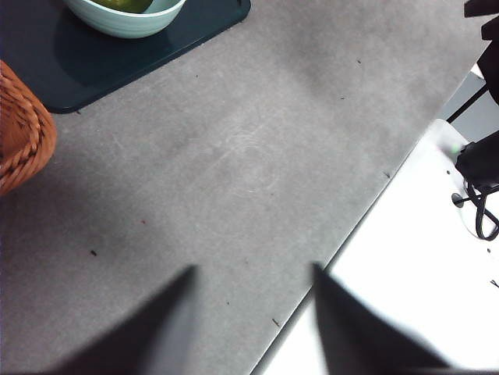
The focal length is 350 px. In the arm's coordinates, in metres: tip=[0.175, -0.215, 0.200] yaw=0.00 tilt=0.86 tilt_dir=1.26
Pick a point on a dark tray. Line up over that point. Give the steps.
Dark tray: at (72, 64)
Going straight down, the gripper lands at: (180, 323)
Offset right in the image ≈ -0.115 m
Offset up in the image ≈ 0.209 m
Image right, in the arm's axes = (cos(yaw), sin(yaw)) = (cos(0.00), sin(0.00)) = (1.000, 0.000)
Image up, in the arm's axes = (-sin(yaw), cos(yaw)) = (0.000, 1.000)
Move = offset right × image right + offset up × image up = -0.115 × (1.000, 0.000) + 0.209 × (0.000, 1.000) = (-0.115, 0.209) m
Goal = tip + move = (0.175, -0.215) + (-0.115, 0.209) = (0.060, -0.006) m
Length of the move = √((-0.115)² + 0.209²) = 0.239 m
Lined up already (within 0.02 m)? 0.239 ≥ 0.02, so no
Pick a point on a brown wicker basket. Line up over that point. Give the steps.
Brown wicker basket: at (28, 134)
Going straight down, the gripper lands at: (180, 323)
Offset right in the image ≈ -0.116 m
Offset up in the image ≈ 0.105 m
Image right, in the arm's axes = (cos(yaw), sin(yaw)) = (cos(0.00), sin(0.00)) = (1.000, 0.000)
Image up, in the arm's axes = (-sin(yaw), cos(yaw)) = (0.000, 1.000)
Move = offset right × image right + offset up × image up = -0.116 × (1.000, 0.000) + 0.105 × (0.000, 1.000) = (-0.116, 0.105) m
Goal = tip + move = (0.175, -0.215) + (-0.116, 0.105) = (0.059, -0.110) m
Length of the move = √((-0.116)² + 0.105²) = 0.156 m
Lined up already (within 0.02 m)? 0.156 ≥ 0.02, so no
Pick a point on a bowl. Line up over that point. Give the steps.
Bowl: at (113, 23)
Going straight down, the gripper lands at: (180, 323)
Offset right in the image ≈ -0.085 m
Offset up in the image ≈ 0.237 m
Image right, in the arm's axes = (cos(yaw), sin(yaw)) = (cos(0.00), sin(0.00)) = (1.000, 0.000)
Image up, in the arm's axes = (-sin(yaw), cos(yaw)) = (0.000, 1.000)
Move = offset right × image right + offset up × image up = -0.085 × (1.000, 0.000) + 0.237 × (0.000, 1.000) = (-0.085, 0.237) m
Goal = tip + move = (0.175, -0.215) + (-0.085, 0.237) = (0.090, 0.022) m
Length of the move = √((-0.085)² + 0.237²) = 0.252 m
Lined up already (within 0.02 m)? 0.252 ≥ 0.02, so no
